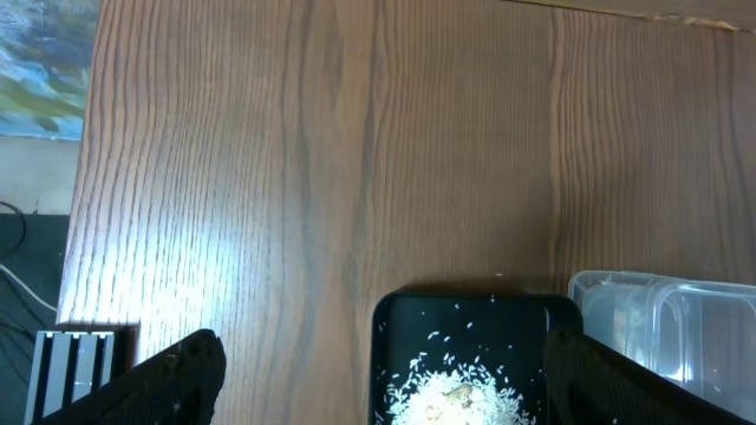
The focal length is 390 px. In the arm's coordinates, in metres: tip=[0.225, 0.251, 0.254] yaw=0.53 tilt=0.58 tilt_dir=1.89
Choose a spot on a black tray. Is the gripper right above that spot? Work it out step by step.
Black tray: at (513, 319)
Where the gripper would land: (339, 280)
Error right in the picture ≈ 0.169 m
Error up in the picture ≈ -0.035 m
Picture right, in the arm's axes = (cos(yaw), sin(yaw)) = (cos(0.53), sin(0.53)) = (0.863, 0.506)
Picture up, in the arm's axes = (-sin(yaw), cos(yaw)) = (-0.506, 0.863)
Move = error right × picture right + error up × picture up = 0.169 × (0.863, 0.506) + (-0.035) × (-0.506, 0.863) = (0.164, 0.055) m
Goal = tip + move = (0.225, 0.251) + (0.164, 0.055) = (0.389, 0.306) m
Length of the move = √(0.164² + 0.055²) = 0.173 m
Lined up (within 0.02 m)? 0.173 ≥ 0.02, so no
